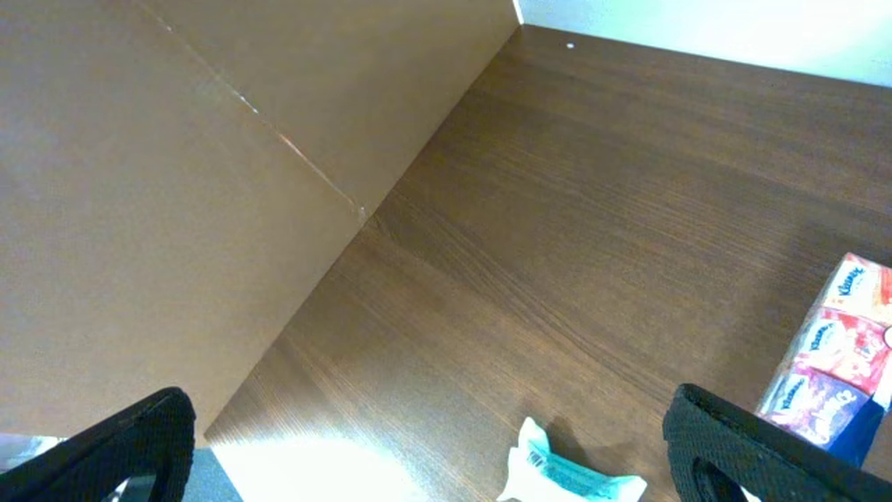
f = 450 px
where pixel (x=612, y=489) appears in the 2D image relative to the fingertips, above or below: Below.
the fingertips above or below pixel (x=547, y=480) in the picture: Above.
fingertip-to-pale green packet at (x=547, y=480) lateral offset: Right: 9.0 cm.
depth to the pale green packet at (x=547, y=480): 40.5 cm.
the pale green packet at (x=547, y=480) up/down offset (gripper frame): Down: 29.0 cm.
